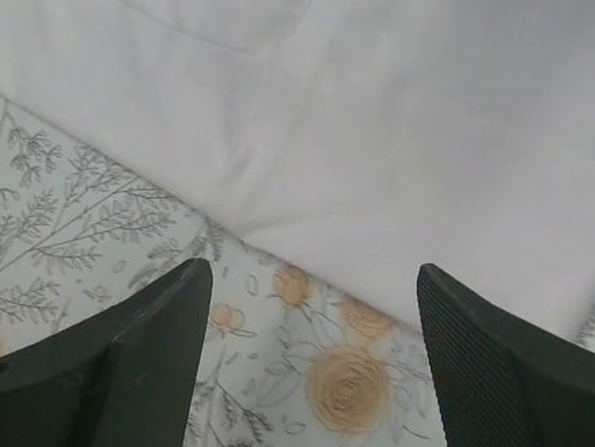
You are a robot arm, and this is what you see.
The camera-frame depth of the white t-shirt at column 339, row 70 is 10.6 in.
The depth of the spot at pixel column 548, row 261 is 9.4 in.
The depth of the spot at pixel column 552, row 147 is 9.6 in.
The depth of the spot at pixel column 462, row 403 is 4.0 in.
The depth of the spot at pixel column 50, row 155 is 11.7 in.
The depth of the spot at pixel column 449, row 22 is 10.3 in.
